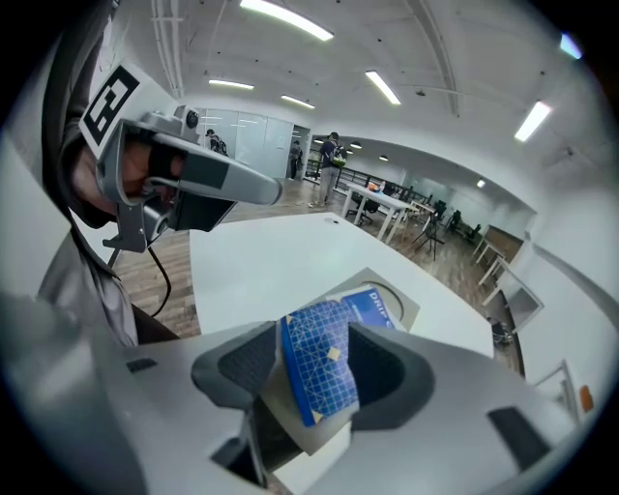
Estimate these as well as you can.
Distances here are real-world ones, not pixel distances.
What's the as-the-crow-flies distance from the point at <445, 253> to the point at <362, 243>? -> About 3.73 m, straight-line.
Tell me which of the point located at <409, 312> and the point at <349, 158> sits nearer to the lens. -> The point located at <409, 312> is closer.
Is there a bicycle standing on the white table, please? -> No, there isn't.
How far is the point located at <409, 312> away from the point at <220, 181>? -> Estimated: 0.27 m.
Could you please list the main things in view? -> White tables, a blue patterned packet, gripper jaws, people, ceiling lights
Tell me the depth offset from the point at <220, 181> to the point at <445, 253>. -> Approximately 2.64 m.
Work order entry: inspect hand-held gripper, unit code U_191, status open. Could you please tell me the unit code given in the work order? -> U_191
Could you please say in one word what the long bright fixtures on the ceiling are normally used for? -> Lighting
